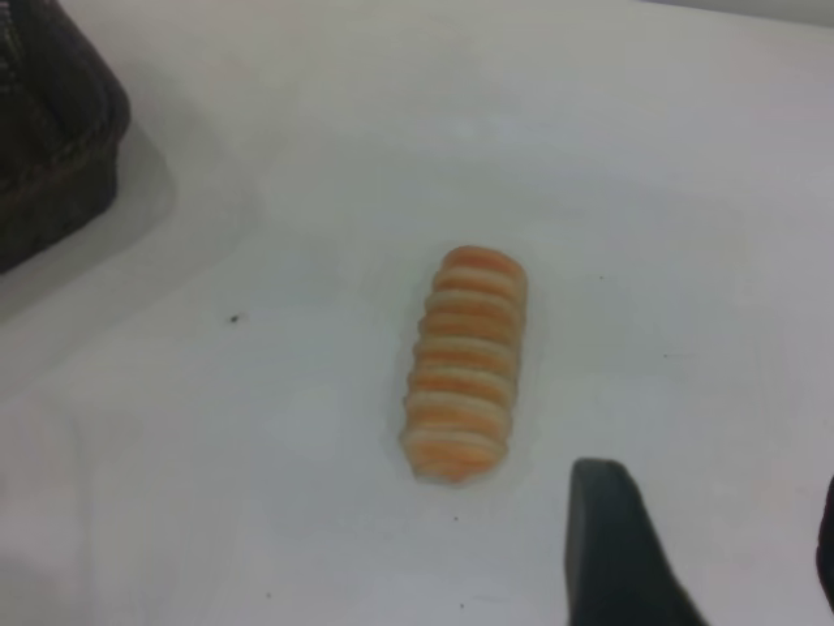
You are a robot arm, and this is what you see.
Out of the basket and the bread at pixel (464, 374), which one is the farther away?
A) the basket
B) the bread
A
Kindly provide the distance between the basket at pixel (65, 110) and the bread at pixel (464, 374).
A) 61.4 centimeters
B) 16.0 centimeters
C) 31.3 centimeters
C
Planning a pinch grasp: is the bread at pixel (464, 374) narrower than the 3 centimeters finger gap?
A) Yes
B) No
B
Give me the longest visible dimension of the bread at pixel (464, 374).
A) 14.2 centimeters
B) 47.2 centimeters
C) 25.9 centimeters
A
